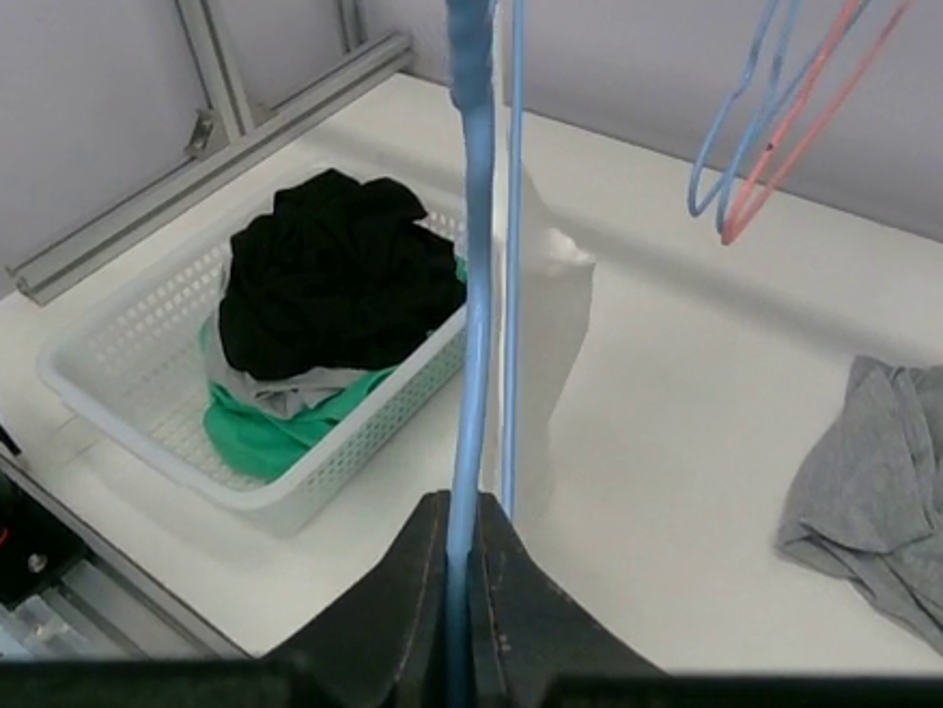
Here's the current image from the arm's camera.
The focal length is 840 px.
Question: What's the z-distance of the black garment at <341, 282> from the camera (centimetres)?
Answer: Maybe 64.1 cm.

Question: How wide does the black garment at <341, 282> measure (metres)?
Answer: Best guess: 0.183 m.

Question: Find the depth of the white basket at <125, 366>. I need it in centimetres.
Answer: 70.1 cm.

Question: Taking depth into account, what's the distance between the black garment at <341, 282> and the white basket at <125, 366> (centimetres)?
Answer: They're about 20.8 cm apart.

